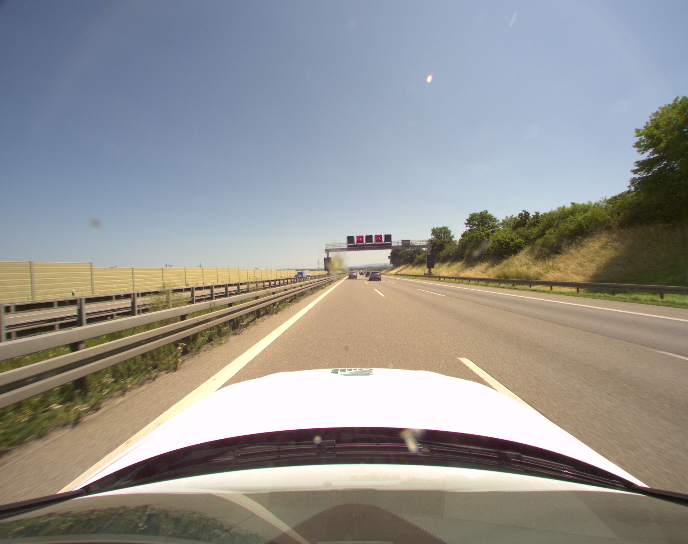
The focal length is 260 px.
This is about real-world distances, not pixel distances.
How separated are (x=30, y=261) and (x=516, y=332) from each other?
35.5 m

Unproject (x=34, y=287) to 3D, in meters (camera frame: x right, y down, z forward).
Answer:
(-27.42, 1.48, 22.47)

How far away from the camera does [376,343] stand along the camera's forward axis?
211 inches

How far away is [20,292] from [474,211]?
60.9 metres

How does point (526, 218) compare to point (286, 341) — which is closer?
point (286, 341)

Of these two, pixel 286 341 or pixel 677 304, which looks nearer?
pixel 286 341

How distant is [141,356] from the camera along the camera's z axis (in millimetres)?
4262

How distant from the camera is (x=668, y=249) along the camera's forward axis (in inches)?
610

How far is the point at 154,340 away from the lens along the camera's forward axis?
3999 mm

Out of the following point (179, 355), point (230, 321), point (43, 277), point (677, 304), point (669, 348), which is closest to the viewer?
point (179, 355)

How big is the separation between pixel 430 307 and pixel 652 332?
231 inches

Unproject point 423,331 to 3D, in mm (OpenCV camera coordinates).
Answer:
(1839, 1487, 6351)

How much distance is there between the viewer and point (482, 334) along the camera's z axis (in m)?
6.02

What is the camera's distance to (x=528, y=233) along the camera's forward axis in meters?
32.8

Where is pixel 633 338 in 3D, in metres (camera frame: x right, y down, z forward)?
(5.98, 1.42, 5.41)

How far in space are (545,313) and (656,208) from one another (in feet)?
62.5

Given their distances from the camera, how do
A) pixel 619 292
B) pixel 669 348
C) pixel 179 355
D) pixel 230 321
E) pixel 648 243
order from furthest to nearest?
1. pixel 648 243
2. pixel 619 292
3. pixel 230 321
4. pixel 669 348
5. pixel 179 355

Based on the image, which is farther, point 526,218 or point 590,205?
point 526,218

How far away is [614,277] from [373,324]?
1862cm

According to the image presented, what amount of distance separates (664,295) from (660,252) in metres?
6.18

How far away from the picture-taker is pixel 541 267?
2406cm

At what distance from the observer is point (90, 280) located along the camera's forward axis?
2738 centimetres

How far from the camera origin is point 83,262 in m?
26.6
